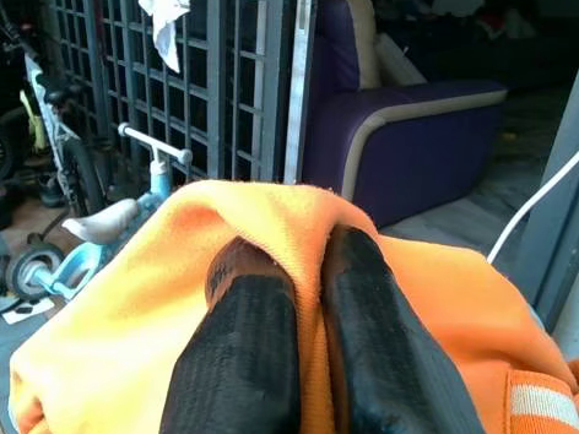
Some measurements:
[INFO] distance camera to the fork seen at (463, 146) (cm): Not in this picture.
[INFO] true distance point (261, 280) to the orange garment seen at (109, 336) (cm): 6.7
